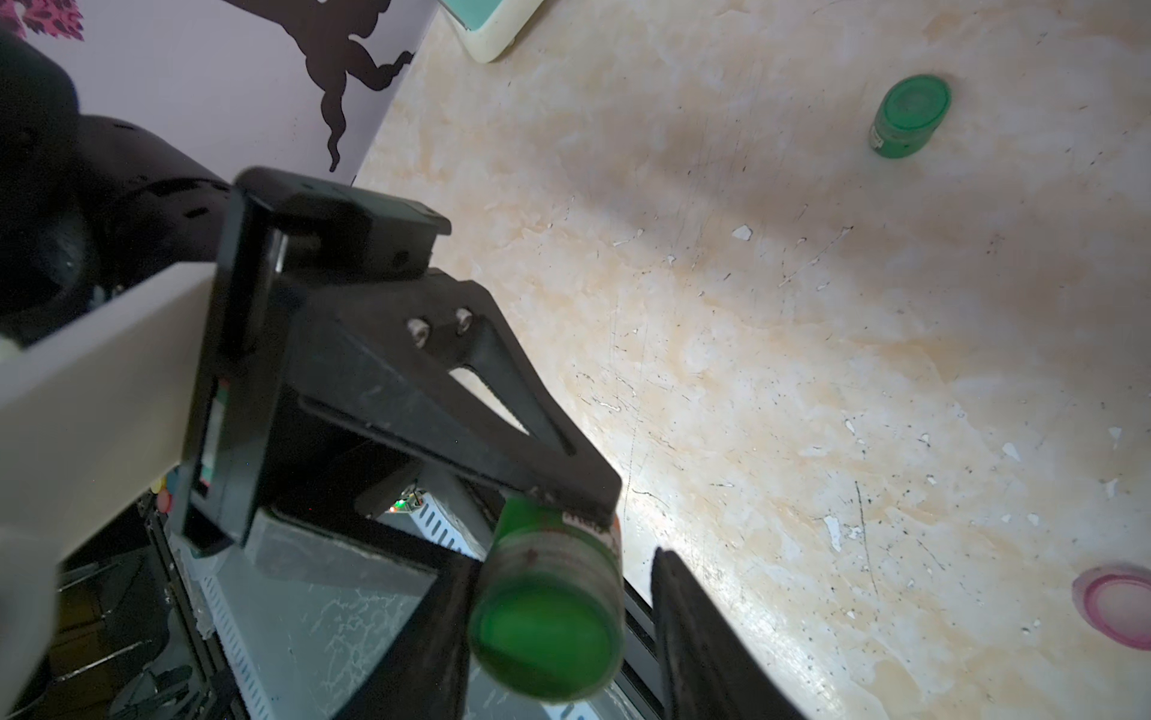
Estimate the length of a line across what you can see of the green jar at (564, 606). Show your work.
Real size ≈ 3.0 cm
Edges: (477, 587), (623, 619)
Size in the image = sqrt((623 - 477)^2 + (619 - 587)^2) = 149 px
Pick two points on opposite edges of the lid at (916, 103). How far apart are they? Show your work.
Real size ≈ 3.1 cm
Edges: (912, 76), (920, 129)
Size in the image = sqrt((920 - 912)^2 + (129 - 76)^2) = 54 px
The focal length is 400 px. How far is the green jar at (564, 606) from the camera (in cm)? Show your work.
Distance from the camera = focal length * real size / size in the image = 400 * 3.0 / 149 = 8.1 cm
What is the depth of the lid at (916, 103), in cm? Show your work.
Distance from the camera = focal length * real size / size in the image = 400 * 3.1 / 54 = 23.0 cm
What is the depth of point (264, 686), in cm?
51.6
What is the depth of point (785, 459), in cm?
28.5
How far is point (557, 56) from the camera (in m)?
0.398
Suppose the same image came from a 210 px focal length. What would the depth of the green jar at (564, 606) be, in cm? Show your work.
Distance from the camera = focal length * real size / size in the image = 210 * 3.0 / 149 = 4.2 cm
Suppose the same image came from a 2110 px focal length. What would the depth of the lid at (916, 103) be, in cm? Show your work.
Distance from the camera = focal length * real size / size in the image = 2110 * 3.1 / 54 = 121.1 cm
